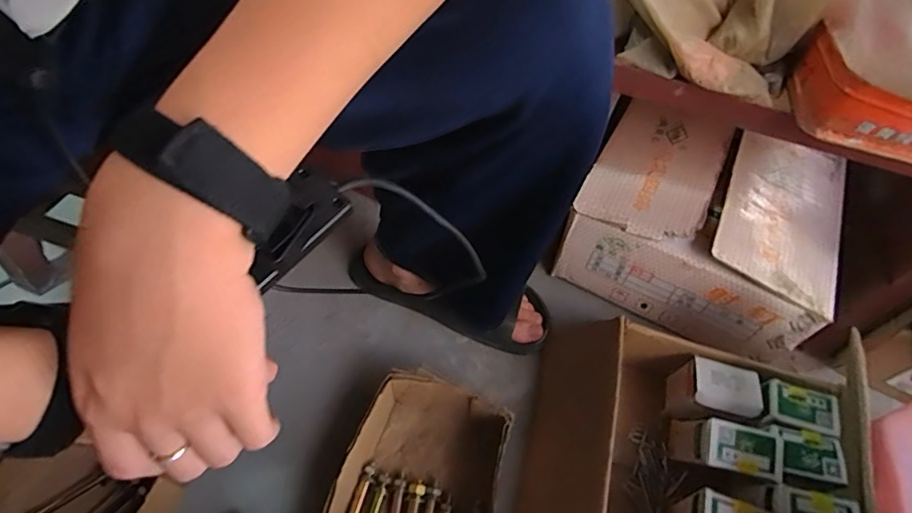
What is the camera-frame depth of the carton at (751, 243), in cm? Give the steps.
Edge pixels: (577, 194), (838, 270)
Physical size across the view ≈ 38.0 cm
Size in pixels = √((838 − 577)² + (270 − 194)²) = 272 px
Focal length ≈ 510 px
Distance from the camera = focal length × physical size / size in pixels = 510 × 38.0 / 272 = 71.2 cm
